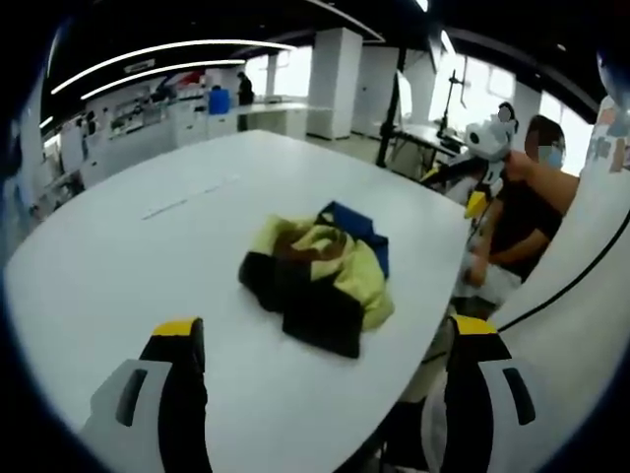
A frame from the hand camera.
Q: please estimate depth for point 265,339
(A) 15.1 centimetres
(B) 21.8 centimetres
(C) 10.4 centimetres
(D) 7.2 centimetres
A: B
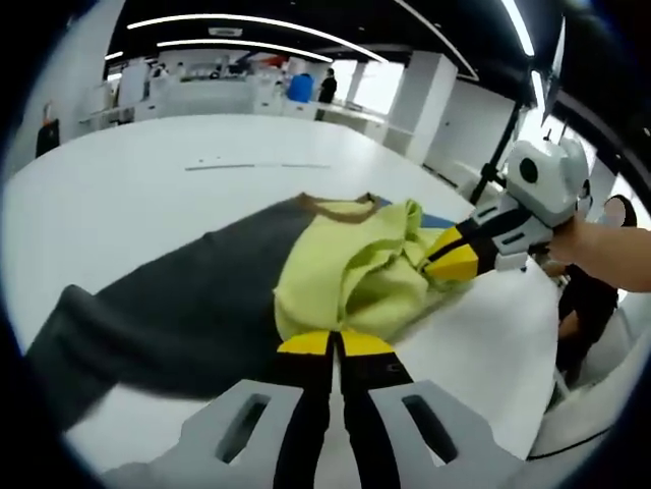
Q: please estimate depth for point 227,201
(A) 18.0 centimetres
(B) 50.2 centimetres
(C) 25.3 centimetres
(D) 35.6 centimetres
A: C
